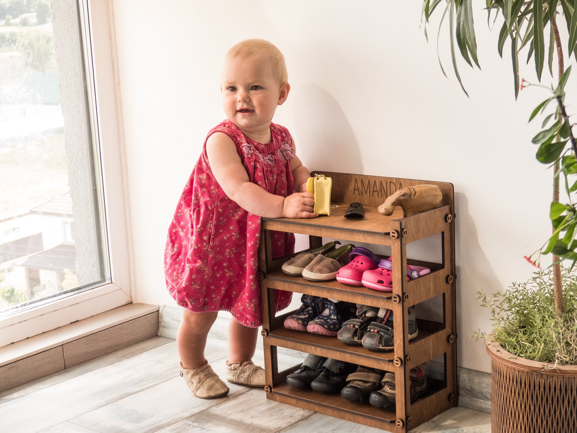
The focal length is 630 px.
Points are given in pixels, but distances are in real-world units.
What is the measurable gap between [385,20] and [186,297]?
0.90m

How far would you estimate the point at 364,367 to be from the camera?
169 cm

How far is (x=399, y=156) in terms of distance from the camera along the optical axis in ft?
5.56

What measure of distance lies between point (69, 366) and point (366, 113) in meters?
1.27

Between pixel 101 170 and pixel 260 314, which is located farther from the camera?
pixel 101 170

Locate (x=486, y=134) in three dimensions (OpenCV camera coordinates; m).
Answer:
(0.48, -0.20, 1.54)

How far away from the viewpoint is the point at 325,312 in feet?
5.62

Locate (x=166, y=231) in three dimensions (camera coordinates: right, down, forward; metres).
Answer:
(-0.44, 0.05, 2.26)

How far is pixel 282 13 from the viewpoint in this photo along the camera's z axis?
1.83m

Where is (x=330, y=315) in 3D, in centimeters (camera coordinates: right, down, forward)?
(11, 27, 170)

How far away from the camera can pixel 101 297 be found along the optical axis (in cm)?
228

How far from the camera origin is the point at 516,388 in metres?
1.28

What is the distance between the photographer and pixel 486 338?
1402 mm

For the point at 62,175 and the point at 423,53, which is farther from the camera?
the point at 62,175

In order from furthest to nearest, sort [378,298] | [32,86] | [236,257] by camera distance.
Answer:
[32,86] > [236,257] > [378,298]

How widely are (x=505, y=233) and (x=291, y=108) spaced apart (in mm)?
716

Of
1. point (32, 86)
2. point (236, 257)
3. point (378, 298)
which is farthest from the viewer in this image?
point (32, 86)

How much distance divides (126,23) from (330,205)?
107 centimetres

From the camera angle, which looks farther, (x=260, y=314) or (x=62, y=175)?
(x=62, y=175)

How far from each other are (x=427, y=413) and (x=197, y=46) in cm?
130

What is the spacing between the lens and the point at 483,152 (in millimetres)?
1554

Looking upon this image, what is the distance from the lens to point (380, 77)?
168 cm

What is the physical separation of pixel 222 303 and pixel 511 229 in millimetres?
790
